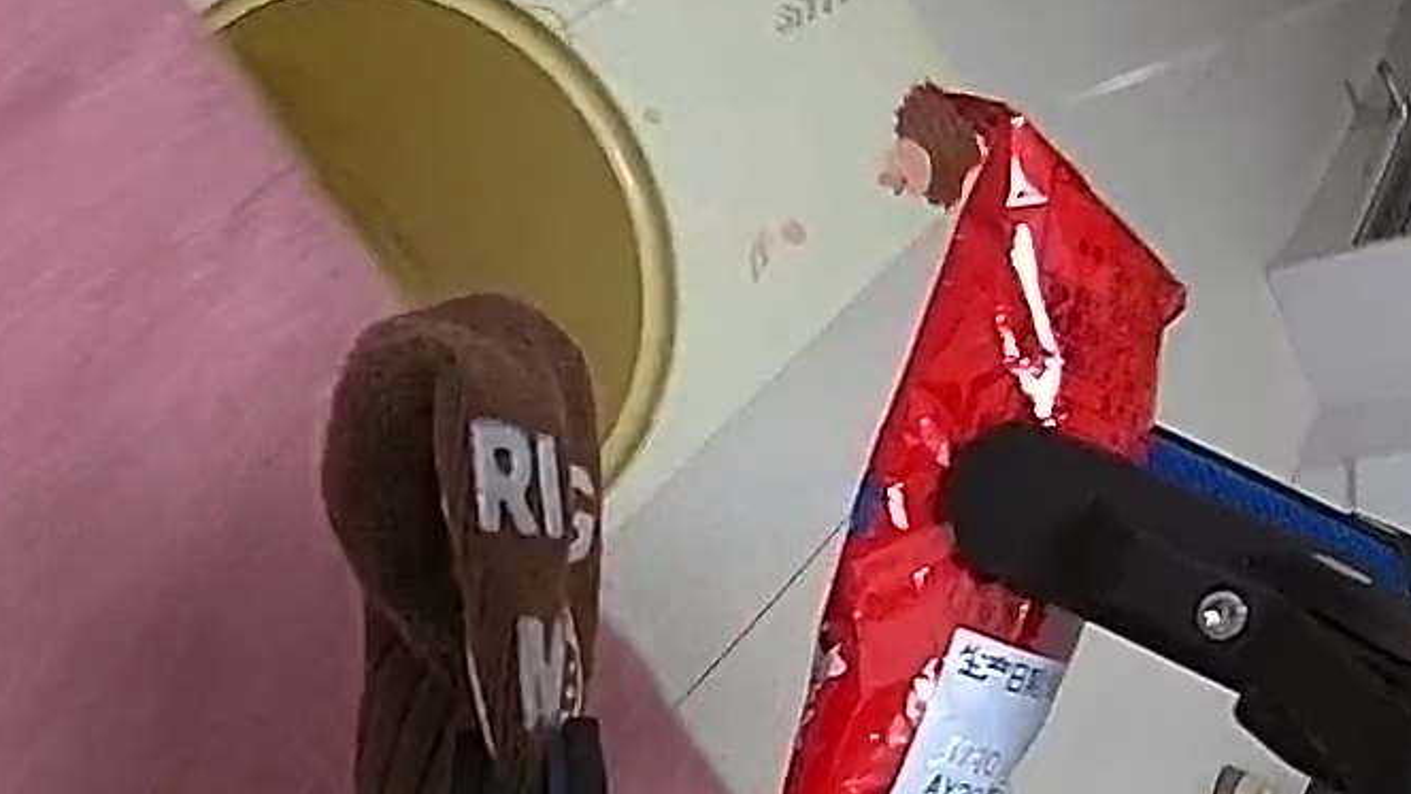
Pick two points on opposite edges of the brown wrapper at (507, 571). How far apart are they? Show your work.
Physical size ≈ 2.3 cm
Endpoints: (358, 584), (600, 563)
Size in pixels = √((600 − 358)² + (584 − 563)²) = 243 px
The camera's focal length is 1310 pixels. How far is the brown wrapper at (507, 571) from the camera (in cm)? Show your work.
Distance = focal length × physical size / size in pixels = 1310 × 2.3 / 243 = 12.4 cm
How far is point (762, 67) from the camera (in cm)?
104.5
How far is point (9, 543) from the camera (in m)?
0.239
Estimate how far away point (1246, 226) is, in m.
1.440
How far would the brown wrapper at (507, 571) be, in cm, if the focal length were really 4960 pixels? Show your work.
Distance = focal length × physical size / size in pixels = 4960 × 2.3 / 243 = 46.9 cm
